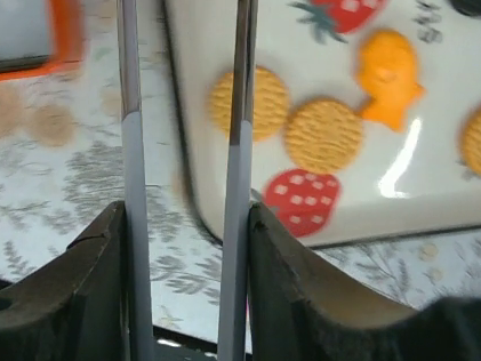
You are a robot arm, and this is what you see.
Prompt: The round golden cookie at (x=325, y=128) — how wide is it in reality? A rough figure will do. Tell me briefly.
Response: I'd put it at 2 inches.

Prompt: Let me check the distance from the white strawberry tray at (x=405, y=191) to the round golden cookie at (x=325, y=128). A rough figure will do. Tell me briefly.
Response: Around 3 inches, point to point.

